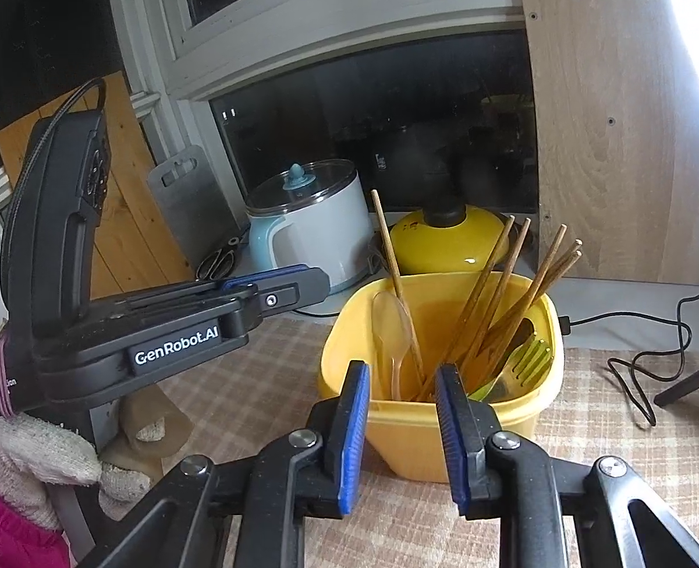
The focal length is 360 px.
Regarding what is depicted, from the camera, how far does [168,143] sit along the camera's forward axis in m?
0.635

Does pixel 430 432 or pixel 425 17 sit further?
pixel 425 17

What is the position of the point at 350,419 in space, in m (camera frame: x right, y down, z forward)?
(-0.001, 0.036, 0.091)

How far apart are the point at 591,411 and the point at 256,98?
2.312ft

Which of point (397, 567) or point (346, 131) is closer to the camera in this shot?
point (397, 567)

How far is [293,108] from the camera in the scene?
1.909 feet

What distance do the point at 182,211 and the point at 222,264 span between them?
0.449 ft

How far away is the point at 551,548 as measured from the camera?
42 mm

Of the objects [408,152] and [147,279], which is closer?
[408,152]

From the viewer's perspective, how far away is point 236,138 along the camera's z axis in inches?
26.97

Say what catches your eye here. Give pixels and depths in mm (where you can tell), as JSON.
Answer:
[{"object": "cable", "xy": [633, 385]}, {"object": "clear plastic spoon", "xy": [391, 332]}, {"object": "gold fork", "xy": [528, 367], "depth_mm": 194}, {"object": "yellow tub", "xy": [517, 426]}]

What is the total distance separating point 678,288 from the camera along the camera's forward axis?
32.2cm

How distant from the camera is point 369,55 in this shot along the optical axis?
464 millimetres

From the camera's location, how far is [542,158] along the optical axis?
351mm

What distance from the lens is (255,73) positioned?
51.7cm

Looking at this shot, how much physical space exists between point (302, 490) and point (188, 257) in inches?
27.36

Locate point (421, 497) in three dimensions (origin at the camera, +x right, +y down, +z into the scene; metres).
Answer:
(0.054, 0.178, 0.256)

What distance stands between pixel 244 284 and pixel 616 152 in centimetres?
39.9
